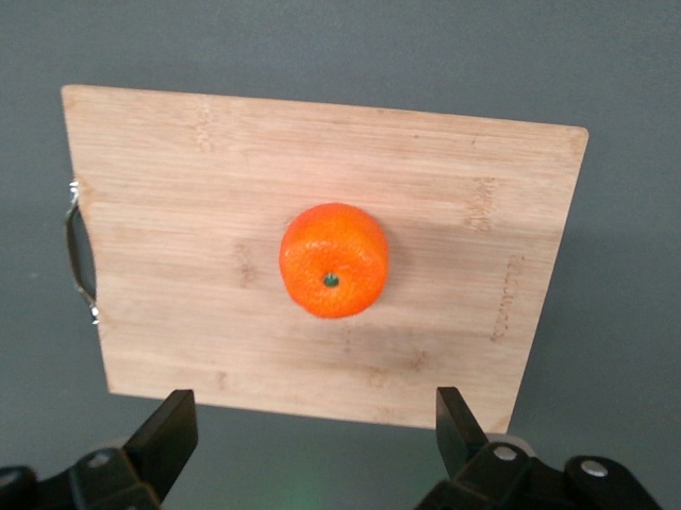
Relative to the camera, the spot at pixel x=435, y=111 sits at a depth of 10.3 in.
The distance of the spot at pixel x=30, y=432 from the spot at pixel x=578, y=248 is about 19.3 in.
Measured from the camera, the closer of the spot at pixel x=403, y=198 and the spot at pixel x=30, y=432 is the spot at pixel x=403, y=198.
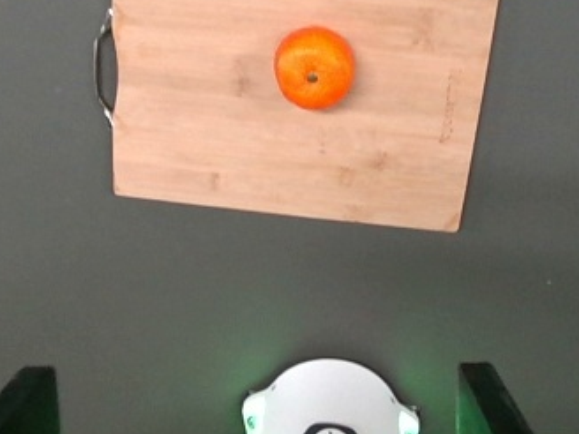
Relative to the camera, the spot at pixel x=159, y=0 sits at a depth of 22.8 in.
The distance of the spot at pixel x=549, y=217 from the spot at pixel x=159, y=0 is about 16.1 in.
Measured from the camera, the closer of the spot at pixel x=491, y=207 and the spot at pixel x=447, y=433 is the spot at pixel x=491, y=207.
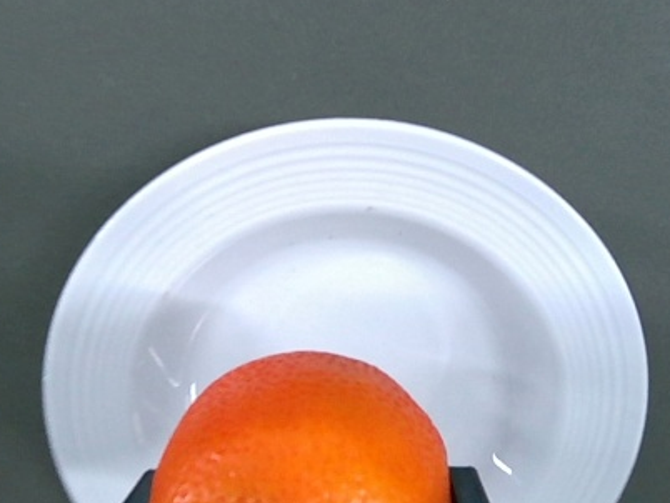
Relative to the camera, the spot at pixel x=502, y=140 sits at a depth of 9.5 in.
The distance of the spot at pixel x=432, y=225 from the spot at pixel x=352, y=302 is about 1.8 in.
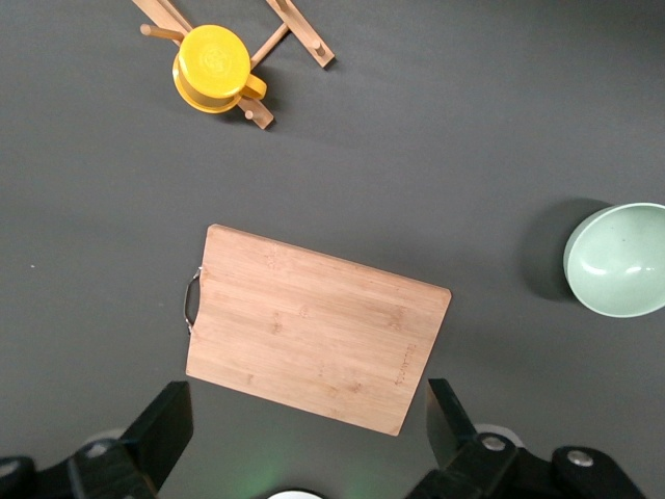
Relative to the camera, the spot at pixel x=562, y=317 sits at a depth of 20.7 in.
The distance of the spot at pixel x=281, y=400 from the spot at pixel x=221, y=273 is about 8.3 in.
